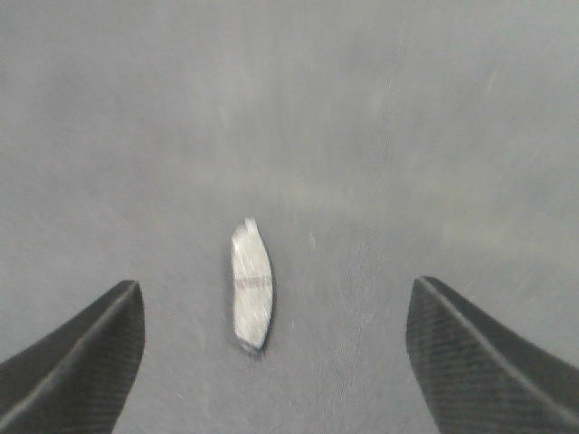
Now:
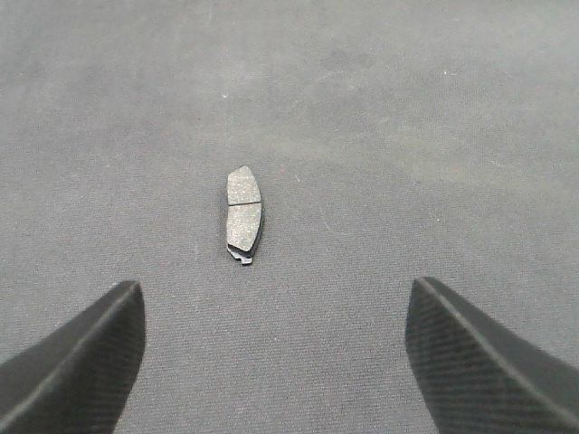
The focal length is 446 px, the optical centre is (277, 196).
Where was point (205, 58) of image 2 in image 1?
[200, 59]
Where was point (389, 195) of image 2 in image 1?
[417, 264]
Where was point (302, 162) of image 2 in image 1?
[318, 215]
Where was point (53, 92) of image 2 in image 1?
[22, 110]
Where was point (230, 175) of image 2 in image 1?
[235, 239]
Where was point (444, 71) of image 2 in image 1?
[487, 84]
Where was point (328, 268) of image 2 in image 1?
[348, 361]
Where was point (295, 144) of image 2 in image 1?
[309, 189]
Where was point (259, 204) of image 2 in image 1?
[269, 281]
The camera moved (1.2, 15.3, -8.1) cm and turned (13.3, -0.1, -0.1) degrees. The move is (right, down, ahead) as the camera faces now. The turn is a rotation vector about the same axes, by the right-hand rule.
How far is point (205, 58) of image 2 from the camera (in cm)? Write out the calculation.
In image 1: (200, 59)
Lens distortion: small
Without the rotation = (200, 59) rotated by (-13.3, 0.1, 0.1) degrees = (204, 166)
Shift in y = 166 - 58 = 108 px
Pixels from centre = 166 - 196 = -30 px
Depth = (focal length · move down - pixels from centre · move ahead) / shift = (446 · 15.3 - (-30) · (-8.1)) / 108 = (6823.8 - 243) / 108 = 6580.8 / 108 = 60.9 cm
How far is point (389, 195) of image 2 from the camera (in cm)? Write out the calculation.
In image 1: (417, 264)
Lens distortion: small
Without the rotation = (417, 264) rotated by (-13.3, 0.1, 0.1) degrees = (427, 376)
Shift in y = 376 - 195 = 181 px
Pixels from centre = 376 - 196 = 180 px
Depth = (focal length · move down - pixels from centre · move ahead) / shift = (446 · 15.3 - 180 · (-8.1)) / 181 = (6823.8 - (-1458)) / 181 = 8281.8 / 181 = 45.8 cm
